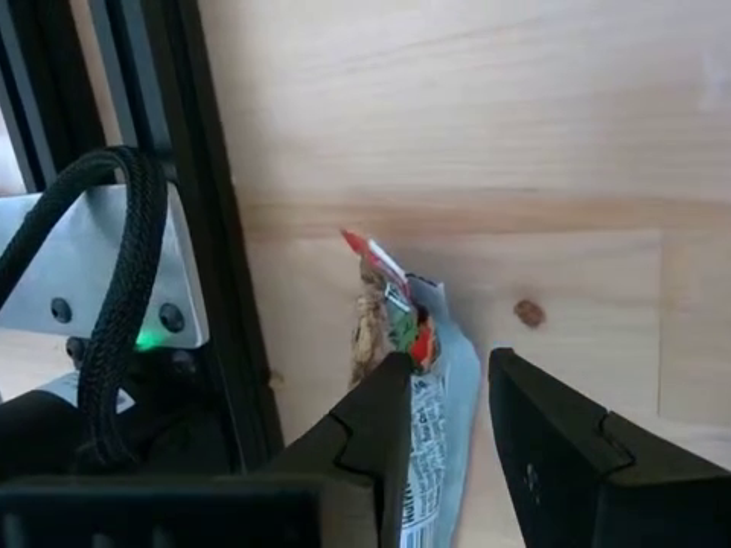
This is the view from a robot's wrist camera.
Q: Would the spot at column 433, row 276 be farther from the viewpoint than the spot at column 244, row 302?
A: No.
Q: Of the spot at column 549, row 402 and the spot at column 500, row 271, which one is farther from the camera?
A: The spot at column 500, row 271.
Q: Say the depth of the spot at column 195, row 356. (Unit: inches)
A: Approx. 6.1 inches.
